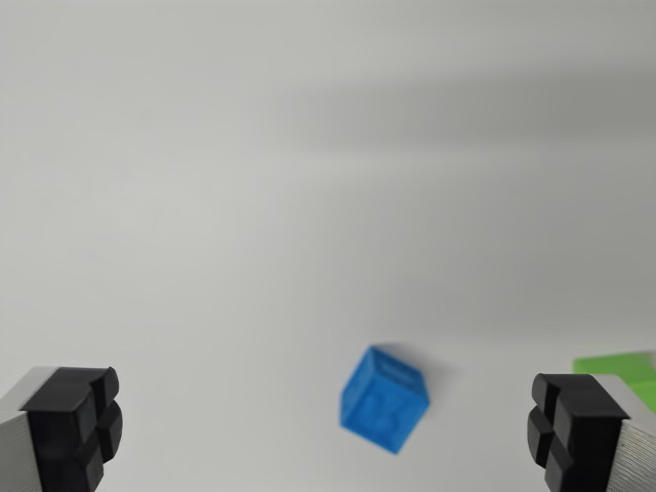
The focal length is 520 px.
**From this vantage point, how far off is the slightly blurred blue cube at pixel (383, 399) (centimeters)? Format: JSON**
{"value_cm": 41.7}

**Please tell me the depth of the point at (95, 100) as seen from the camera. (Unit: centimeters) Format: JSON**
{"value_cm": 42.2}

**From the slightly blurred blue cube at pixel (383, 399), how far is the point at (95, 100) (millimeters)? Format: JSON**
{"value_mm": 334}

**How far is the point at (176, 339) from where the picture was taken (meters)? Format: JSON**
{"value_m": 0.464}

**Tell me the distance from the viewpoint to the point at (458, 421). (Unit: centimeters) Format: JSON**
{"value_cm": 46.8}

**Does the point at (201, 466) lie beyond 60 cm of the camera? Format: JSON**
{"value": false}

